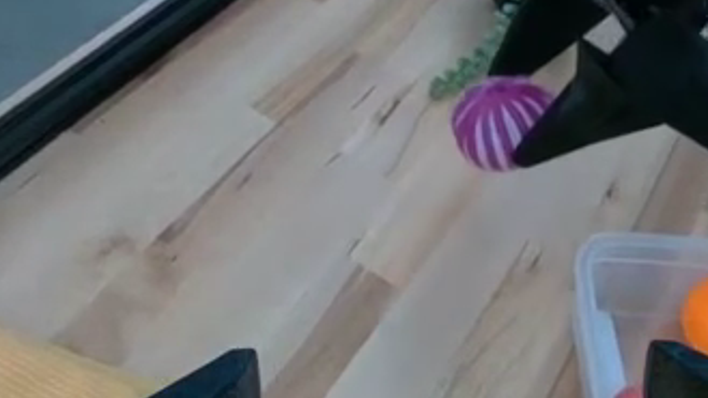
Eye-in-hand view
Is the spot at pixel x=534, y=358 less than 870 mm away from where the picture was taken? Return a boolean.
True

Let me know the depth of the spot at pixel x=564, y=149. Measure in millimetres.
The spot at pixel x=564, y=149 sits about 336 mm away.

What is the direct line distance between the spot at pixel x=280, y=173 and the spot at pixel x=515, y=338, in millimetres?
It comes to 174 mm.

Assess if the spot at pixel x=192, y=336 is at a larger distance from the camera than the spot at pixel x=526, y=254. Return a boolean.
False

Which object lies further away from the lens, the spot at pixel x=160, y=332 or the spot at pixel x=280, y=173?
That's the spot at pixel x=280, y=173.

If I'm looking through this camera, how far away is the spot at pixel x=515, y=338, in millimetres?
387 mm or so.

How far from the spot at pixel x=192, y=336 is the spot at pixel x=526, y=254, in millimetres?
202 mm

